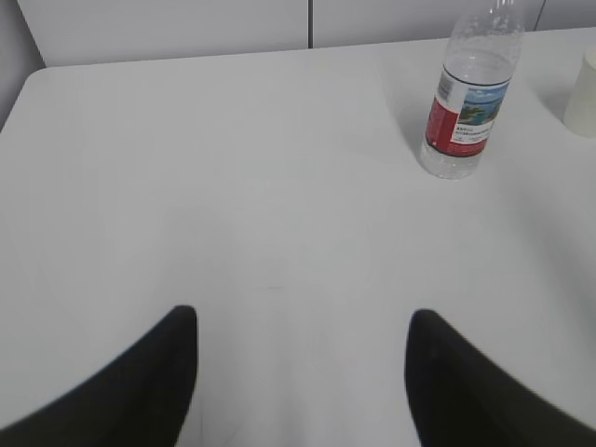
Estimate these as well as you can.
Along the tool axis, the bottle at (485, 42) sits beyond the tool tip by 11 in.
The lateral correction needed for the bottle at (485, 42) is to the right.
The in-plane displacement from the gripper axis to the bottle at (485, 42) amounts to 5 in to the right and 3 in up.
